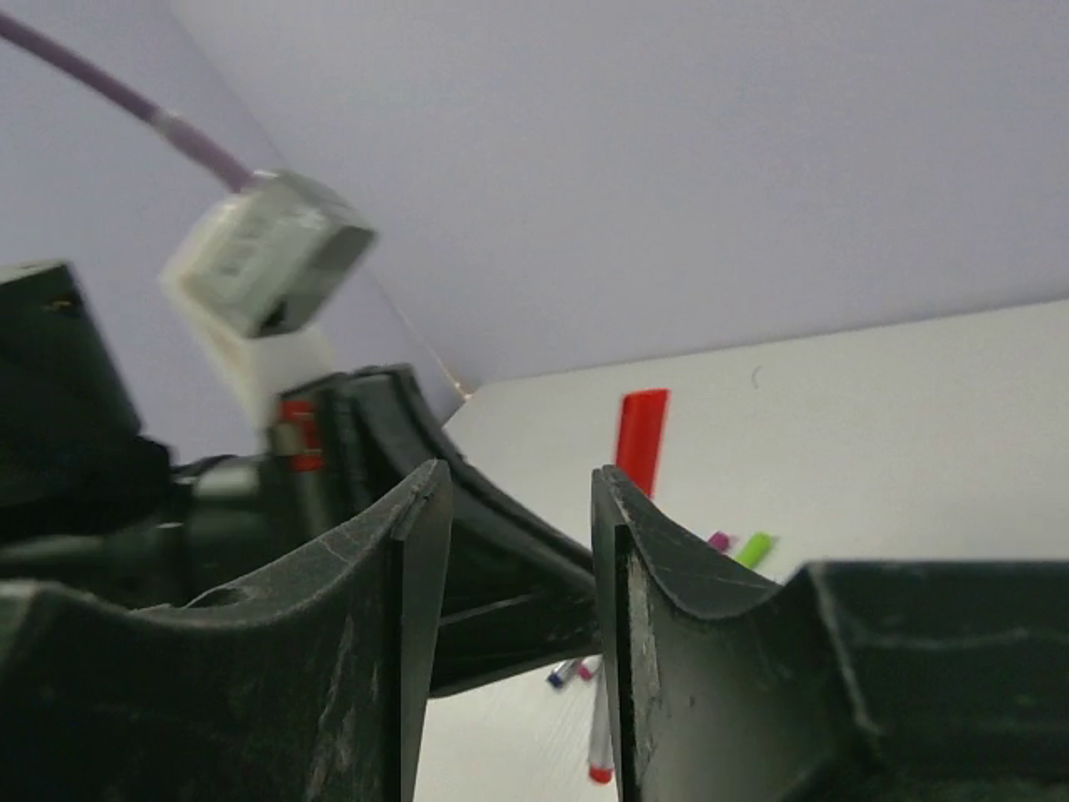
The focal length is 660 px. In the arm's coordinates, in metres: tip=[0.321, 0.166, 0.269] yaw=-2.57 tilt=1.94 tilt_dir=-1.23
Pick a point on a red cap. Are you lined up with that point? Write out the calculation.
Red cap: at (640, 438)
Where the gripper would land if lowered vertically: below the picture
Gap right in the picture ≈ 0.017 m
Gap up in the picture ≈ 0.051 m
Picture right, in the arm's axes = (cos(yaw), sin(yaw)) = (cos(-2.57), sin(-2.57)) = (-0.841, -0.541)
Picture up, in the arm's axes = (-sin(yaw), cos(yaw)) = (0.541, -0.841)
Move = gap right × picture right + gap up × picture up = 0.017 × (-0.841, -0.541) + 0.051 × (0.541, -0.841) = (0.013, -0.052) m
Target = tip + move = (0.321, 0.166) + (0.013, -0.052) = (0.334, 0.114) m
Distance to move = √(0.013² + (-0.052)²) = 0.054 m
Lined up (within 0.02 m)? 0.054 ≥ 0.02, so no
